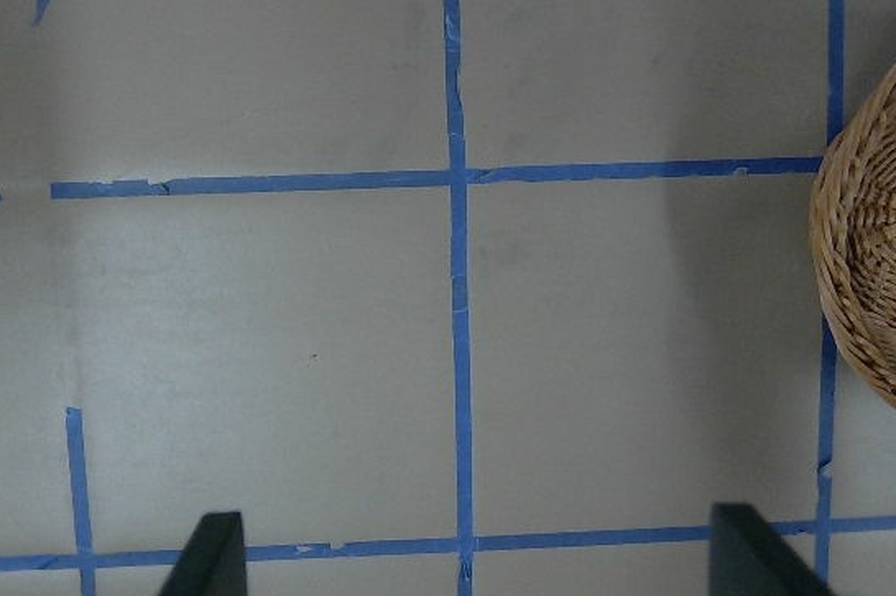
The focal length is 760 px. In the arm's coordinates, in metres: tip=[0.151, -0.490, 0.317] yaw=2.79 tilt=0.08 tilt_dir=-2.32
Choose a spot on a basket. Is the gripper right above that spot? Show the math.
Basket: at (875, 199)
Going straight down, the gripper lands at: (422, 321)
Error right in the image ≈ 0.276 m
Error up in the image ≈ 0.069 m
Image right, in the arm's axes = (cos(yaw), sin(yaw)) = (cos(2.79), sin(2.79)) = (-0.939, 0.344)
Image up, in the arm's axes = (-sin(yaw), cos(yaw)) = (-0.344, -0.939)
Move = error right * image right + error up * image up = 0.276 * (-0.939, 0.344) + 0.069 * (-0.344, -0.939) = (-0.283, 0.030) m
Goal = tip + move = (0.151, -0.490) + (-0.283, 0.030) = (-0.132, -0.460) m
Distance to move = sqrt((-0.283)^2 + 0.030^2) = 0.285 m
Lined up (within 0.02 m)? 0.285 >= 0.02, so no
